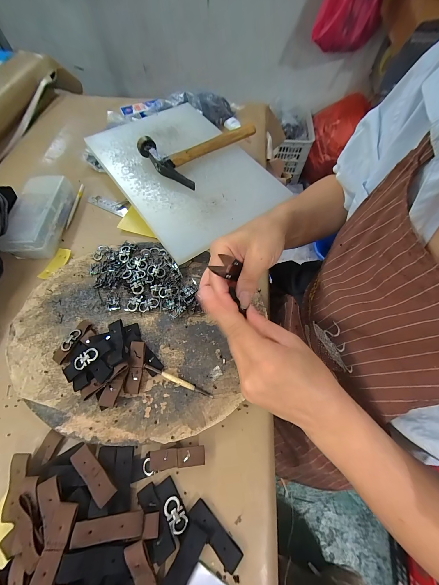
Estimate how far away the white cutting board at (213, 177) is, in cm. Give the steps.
Edge pixels: (109, 129), (204, 252)
True size ≈ 30.8 cm
Size in the image = √((204 − 109)² + (252 − 129)²) = 155 px
Focal length ≈ 220 px
Depth = focal length × true size ÷ size in the image = 220 × 30.8 ÷ 155 = 43.7 cm
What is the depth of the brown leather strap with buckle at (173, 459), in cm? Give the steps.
Edge pixels: (142, 466), (205, 452)
True size ≈ 7.3 cm
Size in the image = √((205 − 142)² + (466 − 452)²) = 65 px
Depth = focal length × true size ÷ size in the image = 220 × 7.3 ÷ 65 = 24.7 cm
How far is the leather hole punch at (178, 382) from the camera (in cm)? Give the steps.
Edge pixels: (144, 365), (212, 397)
True size ≈ 9.5 cm
Size in the image = √((212 − 144)² + (397 − 365)²) = 75 px
Depth = focal length × true size ÷ size in the image = 220 × 9.5 ÷ 75 = 27.9 cm
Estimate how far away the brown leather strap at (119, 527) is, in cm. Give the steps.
Edge pixels: (72, 534), (158, 523)
True size ≈ 8.7 cm
Size in the image = √((158 − 72)² + (534 − 523)²) = 87 px
Depth = focal length × true size ÷ size in the image = 220 × 8.7 ÷ 87 = 22.0 cm
